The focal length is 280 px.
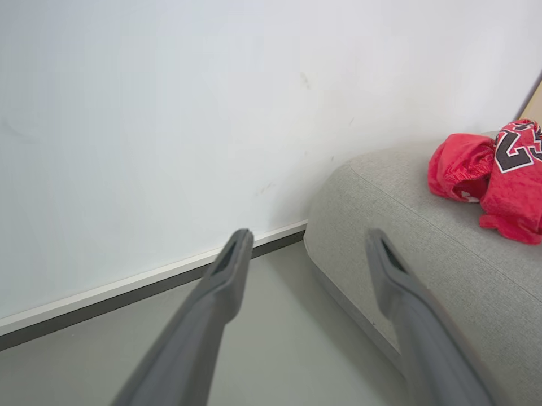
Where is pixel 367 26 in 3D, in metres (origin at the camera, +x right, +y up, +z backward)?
(0.186, 0.344, -0.508)

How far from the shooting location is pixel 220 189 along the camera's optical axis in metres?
0.54

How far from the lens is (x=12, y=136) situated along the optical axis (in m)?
0.33

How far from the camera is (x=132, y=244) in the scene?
0.50 m

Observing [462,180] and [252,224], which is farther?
[252,224]

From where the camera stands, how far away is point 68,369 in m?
0.46

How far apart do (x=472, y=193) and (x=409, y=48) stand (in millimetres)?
414

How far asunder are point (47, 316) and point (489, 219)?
69.5 cm

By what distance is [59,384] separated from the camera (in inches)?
17.33

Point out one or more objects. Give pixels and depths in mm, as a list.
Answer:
- seat [503, 304]: 314 mm
- clothing [508, 180]: 332 mm

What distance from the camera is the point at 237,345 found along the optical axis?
0.52 m

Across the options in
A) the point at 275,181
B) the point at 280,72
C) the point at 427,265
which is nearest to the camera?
the point at 427,265

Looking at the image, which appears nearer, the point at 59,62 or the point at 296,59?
the point at 59,62

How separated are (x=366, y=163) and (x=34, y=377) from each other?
648mm

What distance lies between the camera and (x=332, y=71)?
0.53 m

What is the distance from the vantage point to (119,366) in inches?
18.54

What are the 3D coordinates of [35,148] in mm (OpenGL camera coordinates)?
(-281, 66, -346)

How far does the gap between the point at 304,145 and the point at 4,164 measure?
469 millimetres
